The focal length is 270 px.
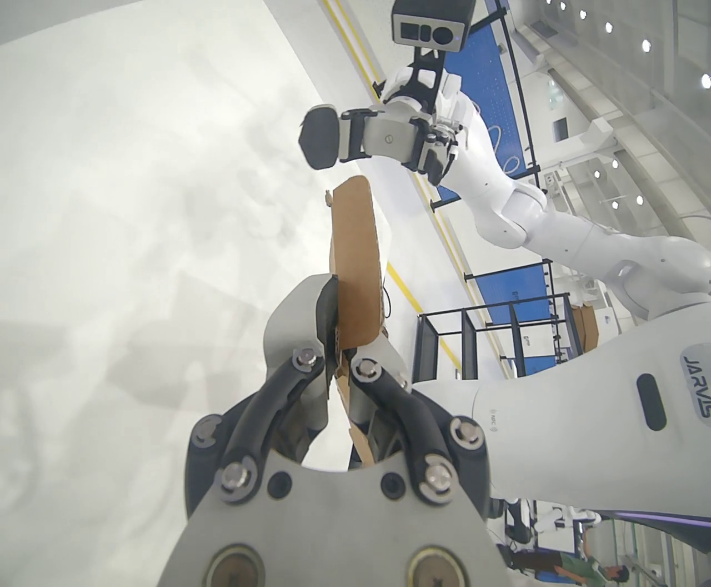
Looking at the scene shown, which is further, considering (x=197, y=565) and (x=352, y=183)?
(x=352, y=183)

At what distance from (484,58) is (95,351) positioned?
3046 mm

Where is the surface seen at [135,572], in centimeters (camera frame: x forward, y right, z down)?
(18.1, -15.9, 21.3)

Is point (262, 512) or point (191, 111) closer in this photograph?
point (262, 512)

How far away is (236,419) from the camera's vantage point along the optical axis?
77 mm

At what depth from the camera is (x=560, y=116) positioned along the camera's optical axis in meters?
4.407

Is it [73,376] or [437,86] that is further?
[437,86]

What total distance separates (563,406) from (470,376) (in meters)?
1.749

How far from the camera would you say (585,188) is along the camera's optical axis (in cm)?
443.5

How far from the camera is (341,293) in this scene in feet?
0.382

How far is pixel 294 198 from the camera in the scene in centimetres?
42.7

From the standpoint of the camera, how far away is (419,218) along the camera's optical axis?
2919mm

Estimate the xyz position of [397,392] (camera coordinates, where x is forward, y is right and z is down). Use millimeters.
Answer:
(81, 18, 29)

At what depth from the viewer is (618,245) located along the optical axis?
0.435 m

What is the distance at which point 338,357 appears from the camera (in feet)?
0.389

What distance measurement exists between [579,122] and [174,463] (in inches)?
265.45

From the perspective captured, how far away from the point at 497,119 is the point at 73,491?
3221mm

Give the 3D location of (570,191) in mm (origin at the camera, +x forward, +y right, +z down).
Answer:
(4541, 4139, -1920)

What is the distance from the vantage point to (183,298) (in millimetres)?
260

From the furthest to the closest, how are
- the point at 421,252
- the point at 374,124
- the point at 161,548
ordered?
1. the point at 421,252
2. the point at 374,124
3. the point at 161,548

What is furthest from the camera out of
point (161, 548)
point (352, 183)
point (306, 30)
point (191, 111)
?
point (306, 30)

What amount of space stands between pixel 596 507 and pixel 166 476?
53.4cm

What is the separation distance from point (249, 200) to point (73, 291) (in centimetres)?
21.8
